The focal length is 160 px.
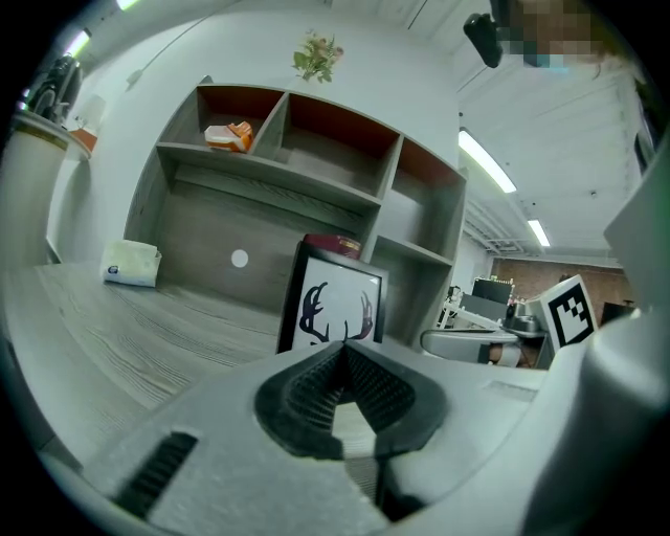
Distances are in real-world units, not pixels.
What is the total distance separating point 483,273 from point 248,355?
5.929 metres

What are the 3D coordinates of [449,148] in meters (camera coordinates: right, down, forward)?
(0.470, -0.504, 0.496)

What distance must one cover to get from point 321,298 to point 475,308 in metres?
2.677

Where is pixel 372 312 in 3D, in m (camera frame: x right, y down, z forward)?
(0.050, 0.070, 0.230)

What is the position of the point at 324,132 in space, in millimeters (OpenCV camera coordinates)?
(-46, -404, 391)

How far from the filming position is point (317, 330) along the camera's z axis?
0.611ft

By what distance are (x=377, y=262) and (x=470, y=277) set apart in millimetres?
5006

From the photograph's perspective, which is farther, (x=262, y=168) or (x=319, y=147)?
(x=319, y=147)

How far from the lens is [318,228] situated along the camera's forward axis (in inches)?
17.14

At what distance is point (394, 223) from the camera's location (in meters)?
0.475

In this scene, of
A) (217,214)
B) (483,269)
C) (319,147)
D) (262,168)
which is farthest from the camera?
(483,269)

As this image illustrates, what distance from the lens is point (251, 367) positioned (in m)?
0.062

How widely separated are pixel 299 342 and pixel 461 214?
0.523 m

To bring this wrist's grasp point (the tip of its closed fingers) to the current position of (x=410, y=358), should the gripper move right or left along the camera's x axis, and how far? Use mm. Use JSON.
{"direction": "right", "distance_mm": 30}

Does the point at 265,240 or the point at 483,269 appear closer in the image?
the point at 265,240

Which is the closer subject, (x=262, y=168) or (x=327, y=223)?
(x=262, y=168)

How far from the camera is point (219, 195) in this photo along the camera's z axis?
1.208 feet

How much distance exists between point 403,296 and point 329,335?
1.263 ft

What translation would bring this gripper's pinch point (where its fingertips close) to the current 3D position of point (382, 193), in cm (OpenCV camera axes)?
(9.3, -22.3, 23.0)

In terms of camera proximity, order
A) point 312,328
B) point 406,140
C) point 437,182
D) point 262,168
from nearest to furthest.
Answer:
point 312,328 < point 262,168 < point 406,140 < point 437,182

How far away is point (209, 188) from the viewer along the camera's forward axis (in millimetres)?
359

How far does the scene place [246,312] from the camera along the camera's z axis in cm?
34.9

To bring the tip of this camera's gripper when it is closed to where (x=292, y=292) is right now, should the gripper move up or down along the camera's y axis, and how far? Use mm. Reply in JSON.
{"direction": "up", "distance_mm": 23}

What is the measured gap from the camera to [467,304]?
2.004 m

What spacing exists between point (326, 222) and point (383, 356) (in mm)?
394

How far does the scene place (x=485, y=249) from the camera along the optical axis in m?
3.873

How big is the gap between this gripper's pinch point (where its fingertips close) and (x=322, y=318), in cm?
8.8
